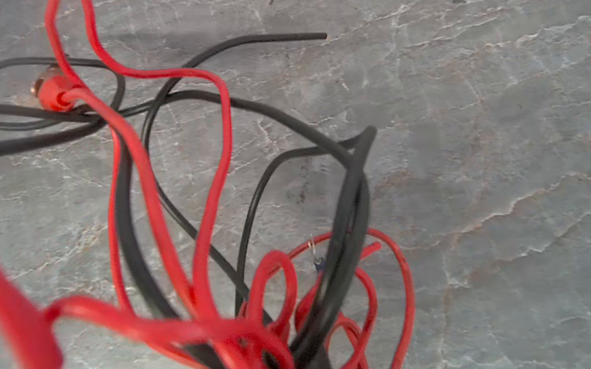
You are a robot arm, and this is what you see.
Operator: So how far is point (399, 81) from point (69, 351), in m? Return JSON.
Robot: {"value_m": 0.225}
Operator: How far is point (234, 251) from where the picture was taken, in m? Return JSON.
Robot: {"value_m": 0.210}
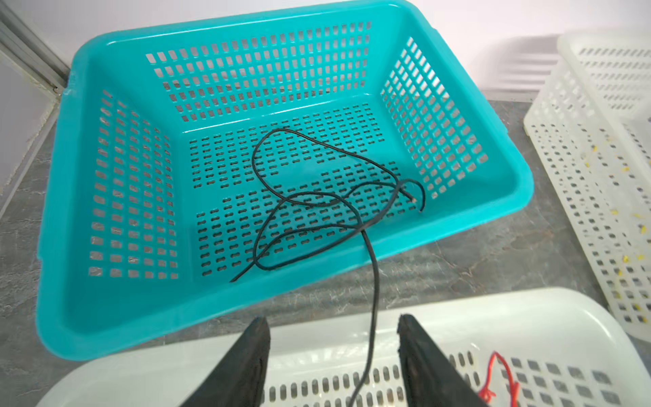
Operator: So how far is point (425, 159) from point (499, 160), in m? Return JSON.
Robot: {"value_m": 0.086}
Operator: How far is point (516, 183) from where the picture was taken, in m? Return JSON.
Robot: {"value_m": 0.185}
